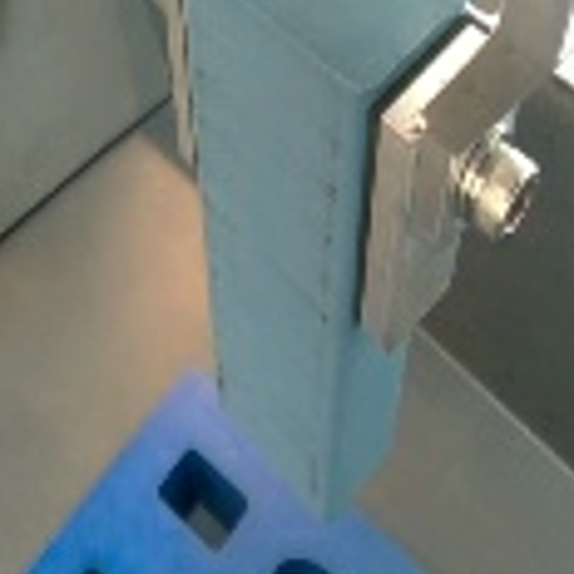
**Question:** What's the camera's distance to point (235,358), in metres? Tell me briefly.
**Answer:** Maybe 0.171 meters.

**Question:** how far is point (220,437) from point (235,358) in real life
Measure in metres. Tell me briefly.
**Answer:** Just about 0.247 meters.

**Question:** From the camera, how far is point (462,61), in metres? Tell me briefly.
**Answer:** Roughly 0.109 meters.

**Question:** depth from camera for point (141,230)
Measure in metres. Tell me briefly.
**Answer:** About 0.548 meters.

**Question:** Guess how far point (200,551) is from the lens. Measure in metres. Tell me briefly.
**Answer:** Somewhere near 0.379 meters.

**Question:** What's the range from the camera to point (220,437), in metres? Tell me briefly.
**Answer:** Maybe 0.411 meters.

**Question:** Tell me the distance between the camera and point (264,12). Measure in metres. Answer in a sentence.
**Answer:** The camera is 0.117 meters from point (264,12).

